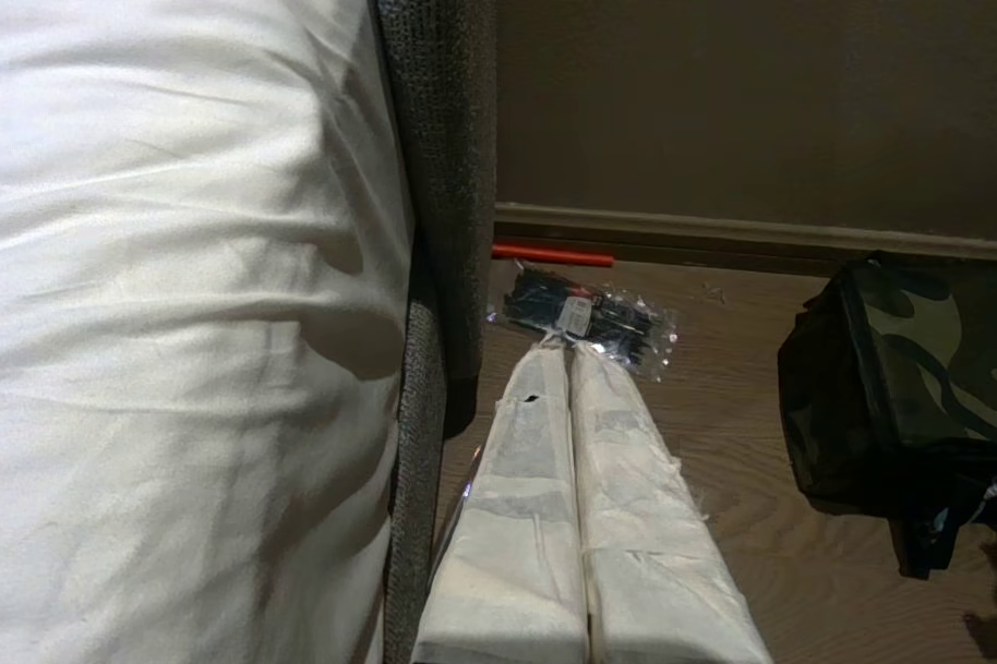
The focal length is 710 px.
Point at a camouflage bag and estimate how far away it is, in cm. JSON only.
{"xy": [989, 372], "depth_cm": 64.8}
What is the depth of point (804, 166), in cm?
75.7
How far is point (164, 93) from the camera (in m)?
0.24
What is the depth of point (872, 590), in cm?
74.6
